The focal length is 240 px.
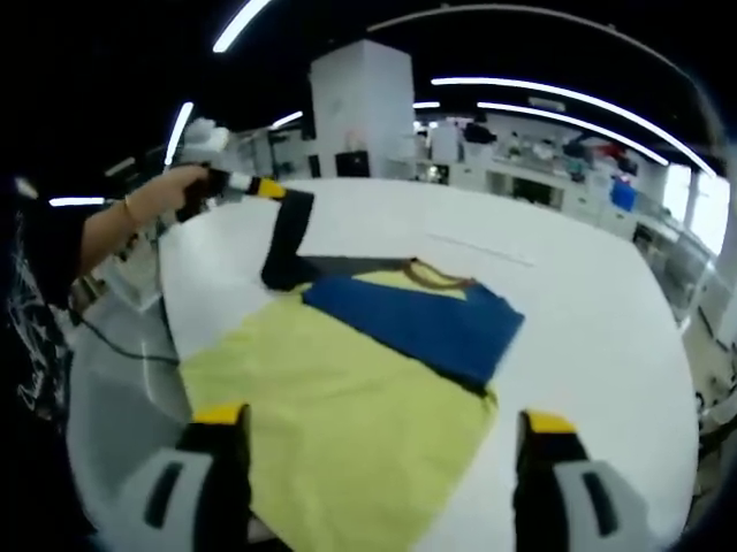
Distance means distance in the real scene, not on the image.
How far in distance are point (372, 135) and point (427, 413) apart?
2.935 meters

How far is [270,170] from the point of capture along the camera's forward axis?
497.9 cm

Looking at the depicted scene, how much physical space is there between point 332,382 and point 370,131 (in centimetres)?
287.0

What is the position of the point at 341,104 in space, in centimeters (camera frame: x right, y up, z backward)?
(-46.3, 240.1, -225.9)

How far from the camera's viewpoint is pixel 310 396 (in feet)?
0.791

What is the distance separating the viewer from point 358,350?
0.293m

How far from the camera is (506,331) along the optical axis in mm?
289

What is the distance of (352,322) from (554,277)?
0.403 meters

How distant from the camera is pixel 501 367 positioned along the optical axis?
25.3 centimetres

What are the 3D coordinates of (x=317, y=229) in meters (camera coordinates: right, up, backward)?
(-0.177, 0.197, -0.663)

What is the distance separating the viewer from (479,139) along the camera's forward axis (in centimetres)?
330.1

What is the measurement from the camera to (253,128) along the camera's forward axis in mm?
4163

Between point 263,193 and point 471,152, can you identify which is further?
point 471,152

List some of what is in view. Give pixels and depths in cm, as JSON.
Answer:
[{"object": "black sleeve", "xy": [288, 242], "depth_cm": 37.6}, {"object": "blue panel", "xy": [420, 322], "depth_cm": 31.9}]

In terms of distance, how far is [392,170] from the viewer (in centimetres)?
276.4

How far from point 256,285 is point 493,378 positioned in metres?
0.437

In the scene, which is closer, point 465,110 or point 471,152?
point 471,152

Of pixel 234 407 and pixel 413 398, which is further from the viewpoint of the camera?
pixel 413 398
